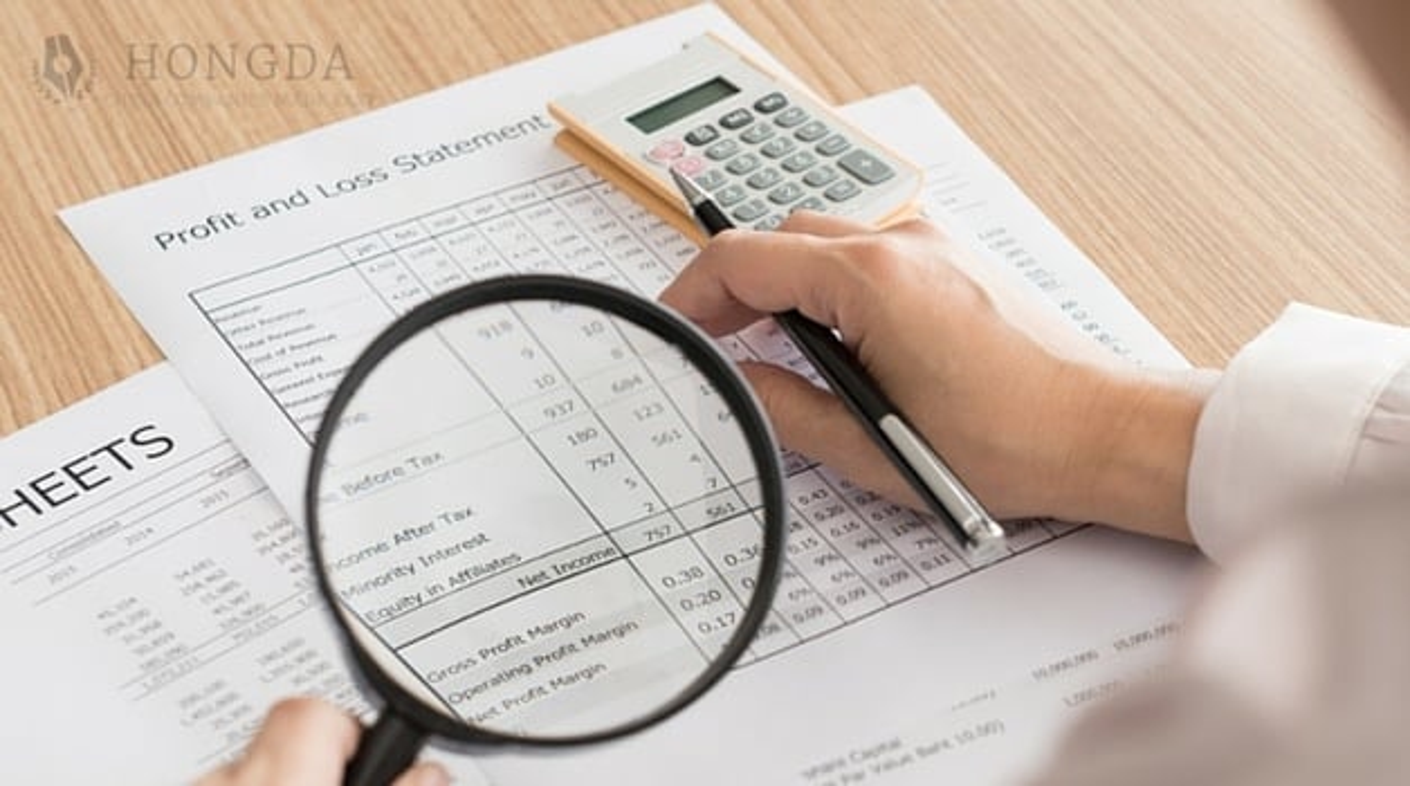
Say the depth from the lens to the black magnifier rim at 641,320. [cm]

61.3 centimeters.

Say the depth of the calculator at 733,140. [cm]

76.0 centimeters.

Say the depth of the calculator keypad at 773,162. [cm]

75.5 centimeters.

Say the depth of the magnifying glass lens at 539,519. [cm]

67.9 centimeters.

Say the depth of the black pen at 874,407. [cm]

68.7 centimeters.

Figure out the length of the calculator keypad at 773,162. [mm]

I'd say 65 millimeters.

